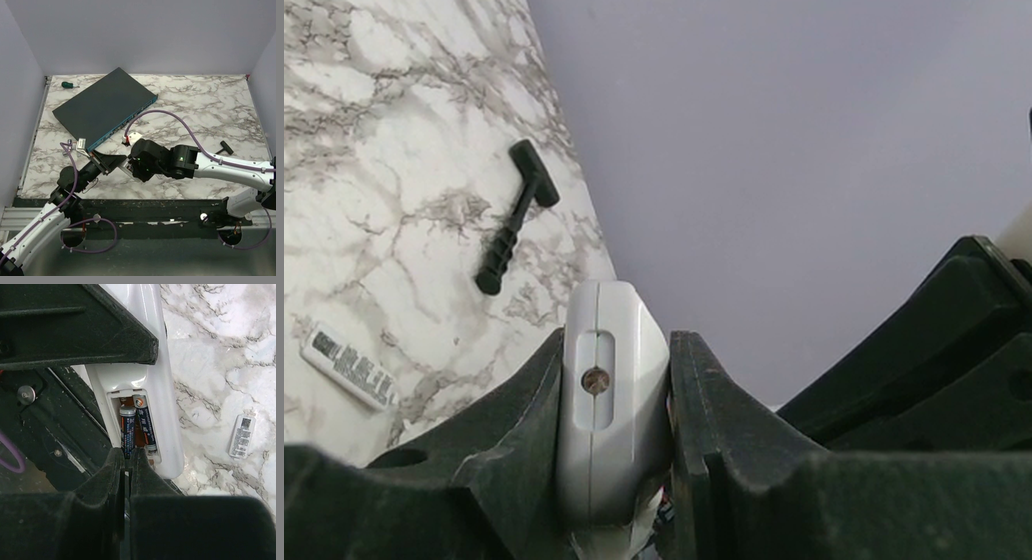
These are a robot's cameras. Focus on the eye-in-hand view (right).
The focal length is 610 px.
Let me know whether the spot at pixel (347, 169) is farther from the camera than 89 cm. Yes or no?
No.

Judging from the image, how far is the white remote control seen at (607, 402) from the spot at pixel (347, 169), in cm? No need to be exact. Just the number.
33

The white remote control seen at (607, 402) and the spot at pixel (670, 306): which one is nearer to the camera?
white remote control seen at (607, 402)

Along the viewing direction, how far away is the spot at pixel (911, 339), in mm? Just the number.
178

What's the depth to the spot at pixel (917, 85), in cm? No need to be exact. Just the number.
75

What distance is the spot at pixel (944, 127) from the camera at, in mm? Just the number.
745

